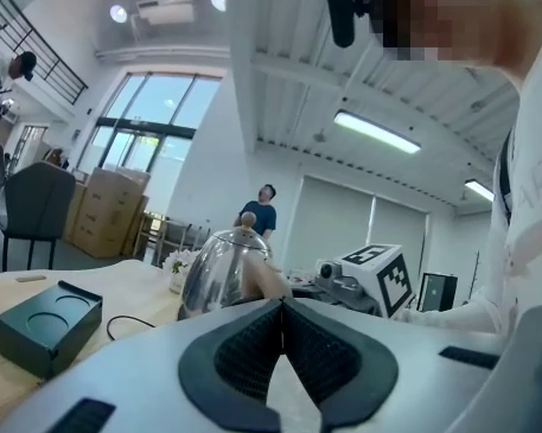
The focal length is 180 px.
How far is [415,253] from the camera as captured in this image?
12.059 feet

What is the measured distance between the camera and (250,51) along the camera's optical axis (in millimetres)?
1360

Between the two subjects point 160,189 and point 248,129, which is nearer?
point 248,129

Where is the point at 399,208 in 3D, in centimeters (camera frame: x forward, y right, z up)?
(369.6, 303.1, 17.5)

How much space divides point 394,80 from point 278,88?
4.606 ft

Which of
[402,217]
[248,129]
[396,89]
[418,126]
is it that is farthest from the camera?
[402,217]

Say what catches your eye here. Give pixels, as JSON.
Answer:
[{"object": "kettle", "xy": [218, 267]}]

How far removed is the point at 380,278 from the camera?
16.4 cm

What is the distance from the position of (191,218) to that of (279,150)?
216.7 centimetres

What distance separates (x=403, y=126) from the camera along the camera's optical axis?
1.943 m

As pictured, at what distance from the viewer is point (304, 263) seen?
347.1cm

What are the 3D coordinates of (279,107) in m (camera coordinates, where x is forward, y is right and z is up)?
(2.378, 0.119, 1.612)

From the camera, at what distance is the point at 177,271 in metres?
0.720

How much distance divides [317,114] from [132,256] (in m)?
3.518

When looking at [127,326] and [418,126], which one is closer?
[127,326]

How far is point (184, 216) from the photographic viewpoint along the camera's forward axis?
10.362 ft

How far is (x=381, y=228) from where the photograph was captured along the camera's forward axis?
3.650 metres

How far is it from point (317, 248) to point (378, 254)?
347.3 cm
